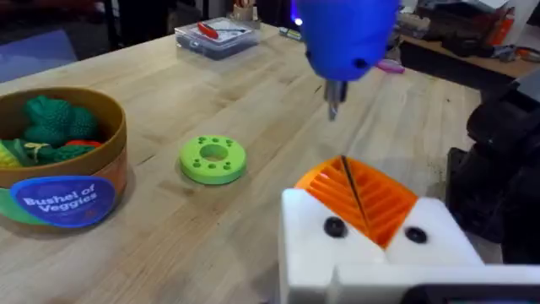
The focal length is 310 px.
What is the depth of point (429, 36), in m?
1.50
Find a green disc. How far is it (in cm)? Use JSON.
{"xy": [213, 154], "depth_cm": 43.0}
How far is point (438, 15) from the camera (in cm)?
150.3
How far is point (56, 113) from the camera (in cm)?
30.7
